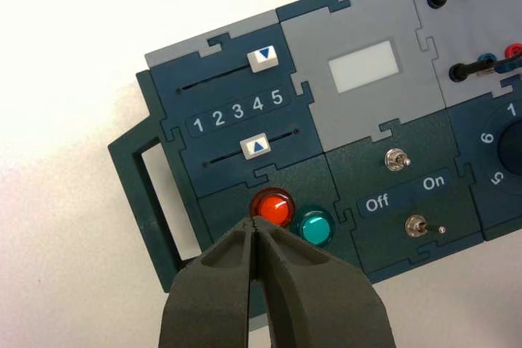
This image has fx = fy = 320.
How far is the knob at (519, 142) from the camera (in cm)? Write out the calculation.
Physical size ≈ 4.0 cm
Edge pixels: (519, 120), (519, 175)
Size in pixels = 175 − 120 = 55 px
Depth = focal length × physical size ÷ size in pixels = 320 × 4.0 ÷ 55 = 23.3 cm
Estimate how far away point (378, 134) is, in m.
0.229
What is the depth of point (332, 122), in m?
0.227
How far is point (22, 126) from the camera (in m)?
0.317
